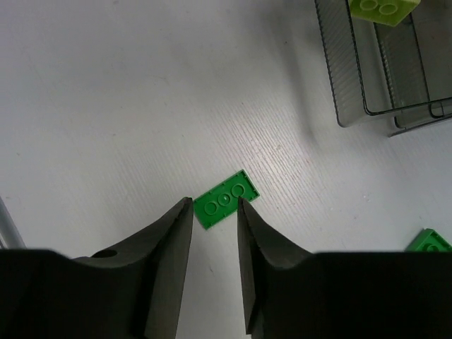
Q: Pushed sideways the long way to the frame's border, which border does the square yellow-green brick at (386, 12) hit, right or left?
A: Left
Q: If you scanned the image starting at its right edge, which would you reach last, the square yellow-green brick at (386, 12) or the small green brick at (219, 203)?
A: The small green brick
